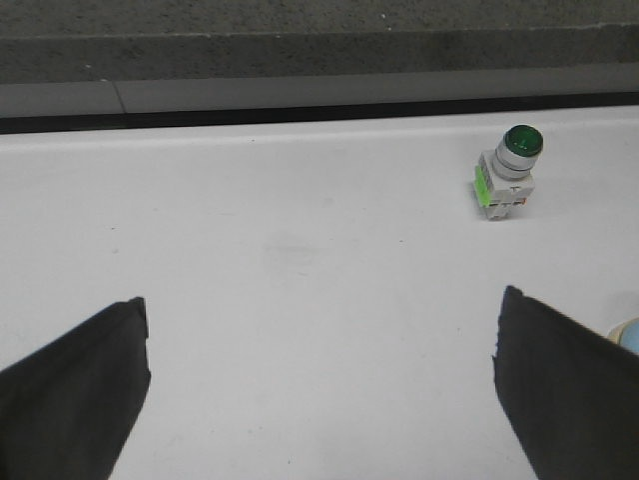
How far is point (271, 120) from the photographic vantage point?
0.429 metres

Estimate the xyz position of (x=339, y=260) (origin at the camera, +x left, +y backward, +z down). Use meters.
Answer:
(-0.014, -0.361, 0.031)

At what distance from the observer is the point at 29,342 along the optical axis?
0.316m

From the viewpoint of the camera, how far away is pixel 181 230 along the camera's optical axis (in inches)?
14.39

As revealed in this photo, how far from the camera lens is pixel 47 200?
1.221ft

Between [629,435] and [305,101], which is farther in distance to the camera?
[305,101]

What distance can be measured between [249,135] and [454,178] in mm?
177

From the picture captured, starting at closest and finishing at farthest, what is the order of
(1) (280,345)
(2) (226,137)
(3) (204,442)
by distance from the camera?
(3) (204,442) < (1) (280,345) < (2) (226,137)

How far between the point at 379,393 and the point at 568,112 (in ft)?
1.033

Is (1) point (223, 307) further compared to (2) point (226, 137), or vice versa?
(2) point (226, 137)

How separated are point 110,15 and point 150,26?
0.030 m

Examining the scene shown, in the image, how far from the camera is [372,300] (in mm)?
346

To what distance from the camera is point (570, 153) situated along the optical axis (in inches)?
16.81

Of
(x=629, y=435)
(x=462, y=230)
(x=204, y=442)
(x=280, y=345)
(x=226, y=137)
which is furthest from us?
(x=226, y=137)

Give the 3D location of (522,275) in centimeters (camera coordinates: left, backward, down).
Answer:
(-14.9, -36.3, 4.2)

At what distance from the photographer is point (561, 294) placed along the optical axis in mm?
356

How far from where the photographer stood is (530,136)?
325mm

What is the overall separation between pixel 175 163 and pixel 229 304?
0.132 metres

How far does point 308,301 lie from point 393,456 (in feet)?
0.360

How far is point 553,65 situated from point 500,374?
369 mm

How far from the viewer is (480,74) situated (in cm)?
41.4

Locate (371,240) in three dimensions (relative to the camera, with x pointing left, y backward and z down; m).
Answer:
(-0.039, -0.371, 0.017)

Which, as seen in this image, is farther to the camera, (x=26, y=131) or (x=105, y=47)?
(x=26, y=131)
